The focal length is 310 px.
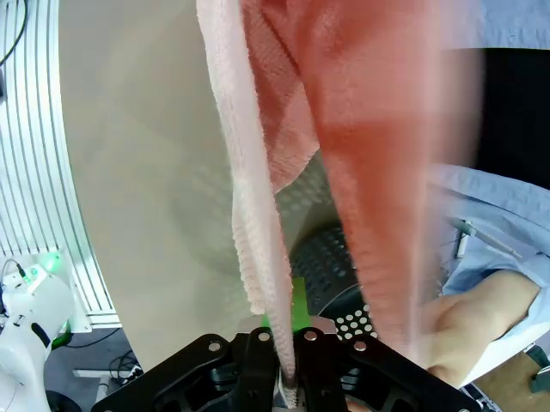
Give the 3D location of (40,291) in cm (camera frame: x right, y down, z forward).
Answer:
(-51.9, 17.5, 53.0)

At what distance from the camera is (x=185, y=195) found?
469 mm

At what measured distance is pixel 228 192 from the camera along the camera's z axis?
0.482 meters

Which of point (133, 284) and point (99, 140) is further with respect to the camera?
point (133, 284)

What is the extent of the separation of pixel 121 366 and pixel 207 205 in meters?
1.812

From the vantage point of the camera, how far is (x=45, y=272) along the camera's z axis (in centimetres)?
57.4

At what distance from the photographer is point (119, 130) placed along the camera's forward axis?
411 millimetres

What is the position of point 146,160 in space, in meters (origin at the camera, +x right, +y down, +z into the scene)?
(-0.195, -0.077, 0.436)

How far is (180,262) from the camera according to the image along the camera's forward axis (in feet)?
1.659

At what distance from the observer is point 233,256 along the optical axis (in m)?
0.522

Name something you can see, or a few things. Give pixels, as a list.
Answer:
- towel [259, 215]

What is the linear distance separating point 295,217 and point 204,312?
0.247m

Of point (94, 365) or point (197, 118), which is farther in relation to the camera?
point (94, 365)

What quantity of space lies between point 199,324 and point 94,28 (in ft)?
1.794

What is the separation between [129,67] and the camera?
382mm

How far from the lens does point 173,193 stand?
1.519 ft

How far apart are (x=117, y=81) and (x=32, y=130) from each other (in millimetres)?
298
